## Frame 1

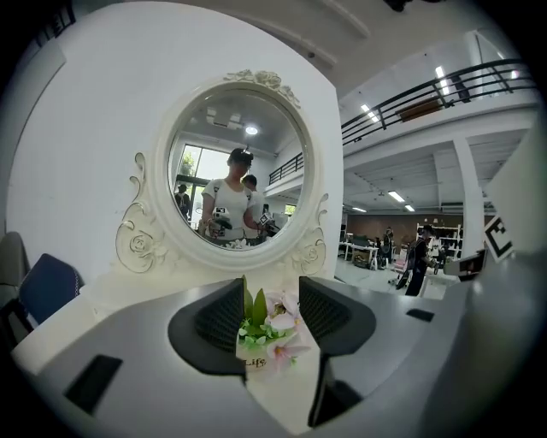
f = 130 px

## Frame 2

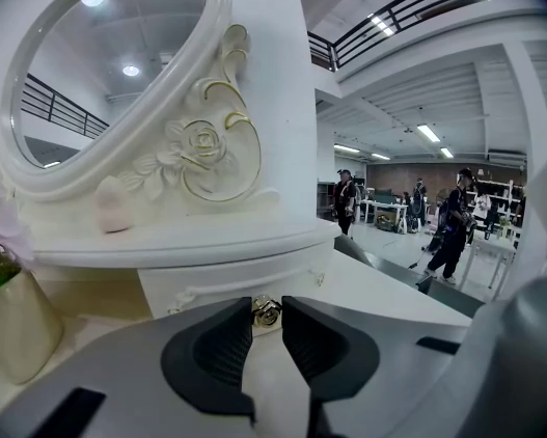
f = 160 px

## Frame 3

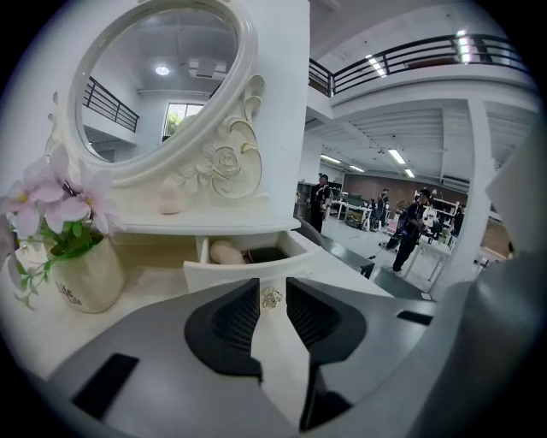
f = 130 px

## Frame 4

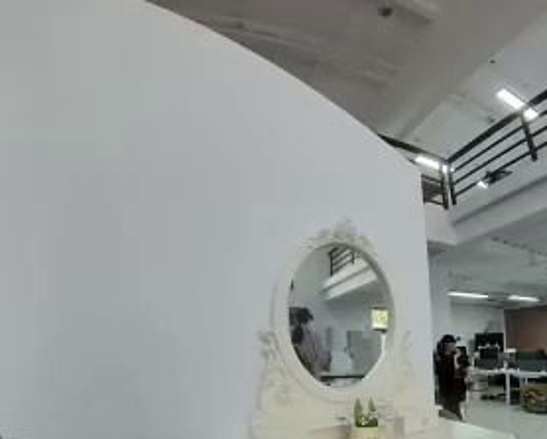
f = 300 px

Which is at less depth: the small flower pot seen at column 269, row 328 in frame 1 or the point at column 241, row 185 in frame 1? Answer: The small flower pot seen at column 269, row 328 in frame 1 is in front.
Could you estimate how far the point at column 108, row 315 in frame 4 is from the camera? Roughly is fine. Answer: Looks like 92 centimetres.
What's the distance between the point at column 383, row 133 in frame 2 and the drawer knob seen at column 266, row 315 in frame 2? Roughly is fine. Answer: 481 centimetres
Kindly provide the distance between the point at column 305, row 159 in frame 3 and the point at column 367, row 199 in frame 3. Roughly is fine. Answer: Estimated: 311 centimetres.
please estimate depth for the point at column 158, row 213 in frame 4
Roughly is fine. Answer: It's about 108 centimetres away.
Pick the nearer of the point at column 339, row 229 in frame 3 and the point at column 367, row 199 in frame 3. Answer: Pretty sure it's the point at column 339, row 229 in frame 3.
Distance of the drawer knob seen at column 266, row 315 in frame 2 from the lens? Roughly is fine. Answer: 10 centimetres.
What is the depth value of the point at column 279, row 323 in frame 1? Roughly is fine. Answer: I'd estimate 13 centimetres.
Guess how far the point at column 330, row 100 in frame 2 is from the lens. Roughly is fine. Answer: 208 centimetres.
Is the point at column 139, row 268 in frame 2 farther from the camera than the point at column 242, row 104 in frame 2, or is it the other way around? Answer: I'd go with the point at column 242, row 104 in frame 2.
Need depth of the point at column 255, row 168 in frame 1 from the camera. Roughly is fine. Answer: I'd estimate 39 centimetres.
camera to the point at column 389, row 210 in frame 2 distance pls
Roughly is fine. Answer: It's 404 centimetres away.
